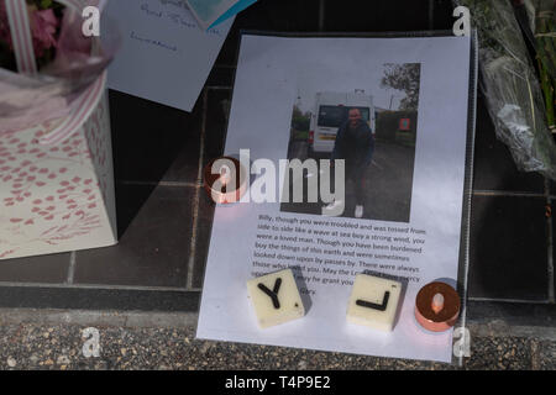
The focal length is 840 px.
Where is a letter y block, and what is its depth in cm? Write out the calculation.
Pixel: (276, 298)
Endpoints: (263, 275), (288, 320)
Size in the image = √((288 − 263)² + (320 − 275)²) = 51 px
True size ≈ 4.1 cm
Distance from the camera = focal length × true size ÷ size in the image = 840 × 4.1 ÷ 51 = 67.5 cm
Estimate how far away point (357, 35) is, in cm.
74.9
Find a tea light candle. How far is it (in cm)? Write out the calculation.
Pixel: (438, 306)
Endpoints: (434, 331), (439, 282)
Size in the image = √((439 − 434)² + (331 − 282)²) = 49 px
True size ≈ 4.0 cm
Distance from the camera = focal length × true size ÷ size in the image = 840 × 4.0 ÷ 49 = 68.6 cm
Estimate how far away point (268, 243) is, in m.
0.703
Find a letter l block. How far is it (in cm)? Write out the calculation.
Pixel: (373, 301)
Endpoints: (372, 327), (374, 277)
Size in the image = √((374 − 372)² + (327 − 277)²) = 50 px
True size ≈ 4.1 cm
Distance from the camera = focal length × true size ÷ size in the image = 840 × 4.1 ÷ 50 = 68.9 cm
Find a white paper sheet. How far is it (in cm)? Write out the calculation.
Pixel: (271, 142)
Endpoints: (303, 347), (379, 38)
Size in the image = √((379 − 303)² + (347 − 38)²) = 318 px
True size ≈ 27.0 cm
Distance from the camera = focal length × true size ÷ size in the image = 840 × 27.0 ÷ 318 = 71.3 cm
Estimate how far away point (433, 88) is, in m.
0.725
